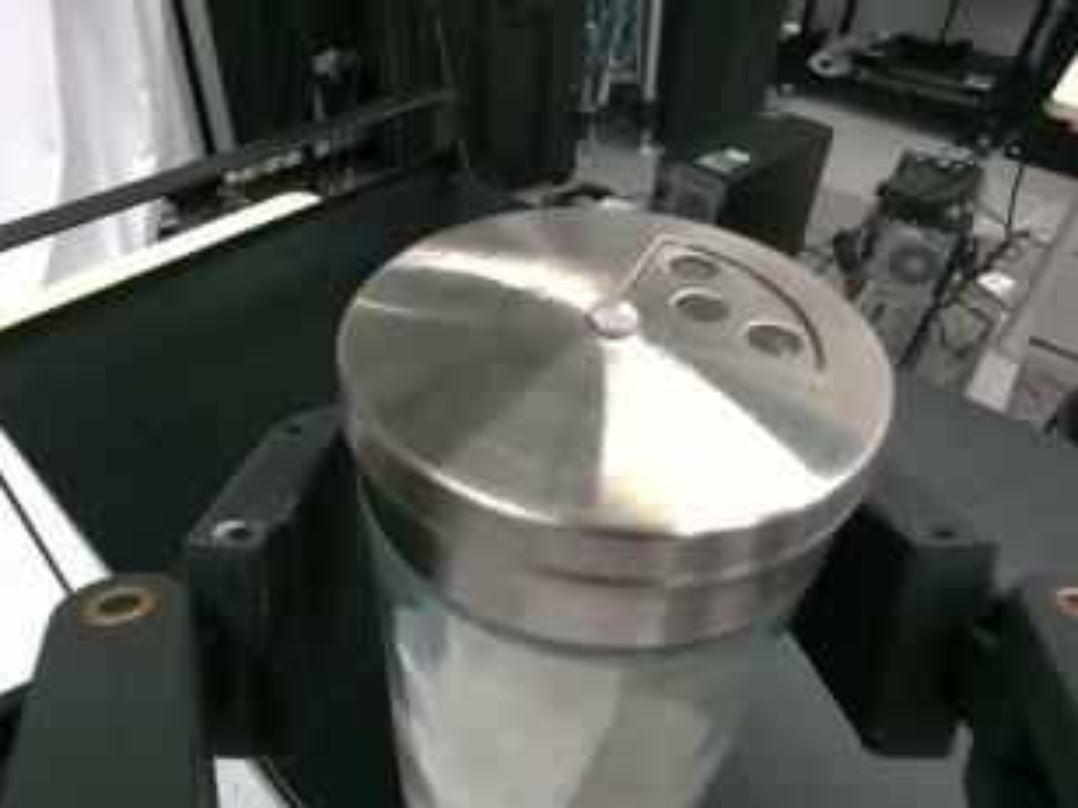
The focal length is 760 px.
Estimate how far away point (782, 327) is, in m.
0.06
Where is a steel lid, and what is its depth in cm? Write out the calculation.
Position in the image: (614, 379)
Opposite edges: (348, 428), (883, 428)
Size in the image = 883 − 348 = 535 px
Real size ≈ 3.8 cm
Depth = focal length × real size / size in the image = 760 × 3.8 / 535 = 5.4 cm
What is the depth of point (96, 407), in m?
0.21
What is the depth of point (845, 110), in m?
2.60
